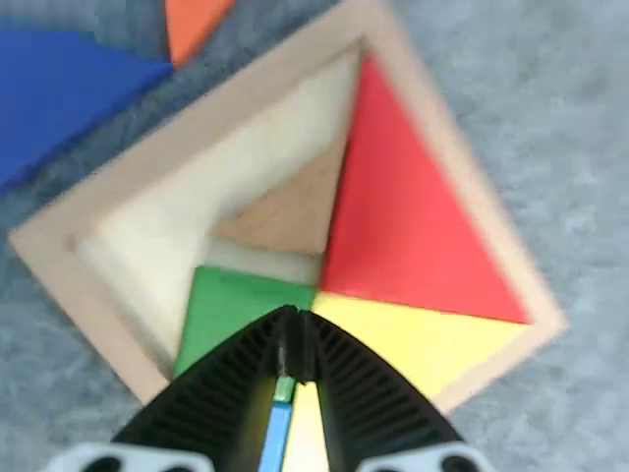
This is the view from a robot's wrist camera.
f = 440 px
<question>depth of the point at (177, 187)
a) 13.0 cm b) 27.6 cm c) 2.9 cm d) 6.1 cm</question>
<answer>a) 13.0 cm</answer>
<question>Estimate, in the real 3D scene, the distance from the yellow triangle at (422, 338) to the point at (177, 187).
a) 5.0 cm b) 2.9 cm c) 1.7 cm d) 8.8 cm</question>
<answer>d) 8.8 cm</answer>
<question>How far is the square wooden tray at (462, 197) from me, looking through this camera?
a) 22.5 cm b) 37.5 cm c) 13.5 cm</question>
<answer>c) 13.5 cm</answer>
